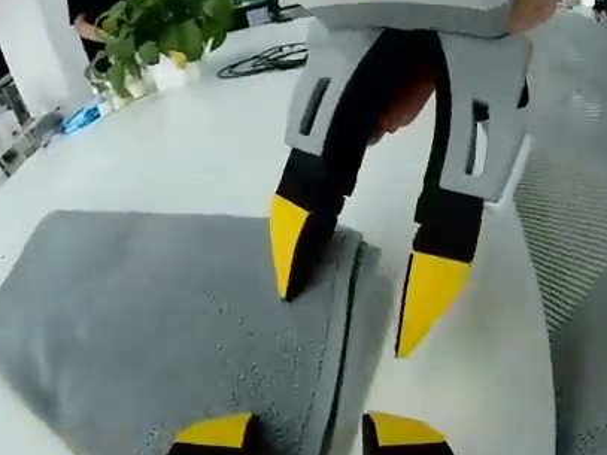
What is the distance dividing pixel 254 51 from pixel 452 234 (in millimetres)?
862

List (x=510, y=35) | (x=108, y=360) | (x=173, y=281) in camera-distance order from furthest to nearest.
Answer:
1. (x=173, y=281)
2. (x=108, y=360)
3. (x=510, y=35)

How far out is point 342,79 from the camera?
11.9cm

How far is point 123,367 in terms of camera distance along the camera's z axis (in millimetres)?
139

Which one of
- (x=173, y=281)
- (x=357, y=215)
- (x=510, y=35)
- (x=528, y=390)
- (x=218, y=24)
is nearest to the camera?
(x=510, y=35)

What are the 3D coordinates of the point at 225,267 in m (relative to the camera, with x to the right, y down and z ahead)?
(-0.045, 0.022, 0.178)

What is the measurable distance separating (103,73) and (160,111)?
269 millimetres

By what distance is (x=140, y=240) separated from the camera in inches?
8.51

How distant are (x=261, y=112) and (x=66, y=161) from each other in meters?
0.44

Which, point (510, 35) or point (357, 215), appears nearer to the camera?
point (510, 35)

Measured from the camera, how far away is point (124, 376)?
13.4 cm

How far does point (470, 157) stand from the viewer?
9.6 centimetres

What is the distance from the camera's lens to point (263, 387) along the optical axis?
124mm

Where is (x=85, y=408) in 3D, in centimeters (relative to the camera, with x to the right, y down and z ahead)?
(-12.4, 9.3, 12.2)

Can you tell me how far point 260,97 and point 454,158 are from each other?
39.1 centimetres

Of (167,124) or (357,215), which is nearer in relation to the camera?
(357,215)

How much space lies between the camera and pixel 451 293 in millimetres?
105

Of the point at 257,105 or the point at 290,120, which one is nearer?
the point at 290,120

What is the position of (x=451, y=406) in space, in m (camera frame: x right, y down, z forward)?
(0.064, 0.077, 0.111)

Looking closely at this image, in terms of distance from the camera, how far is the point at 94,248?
0.23m

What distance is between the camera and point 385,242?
0.19 meters

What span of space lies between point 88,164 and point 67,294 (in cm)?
32.4

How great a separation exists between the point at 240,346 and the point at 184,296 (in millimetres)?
51
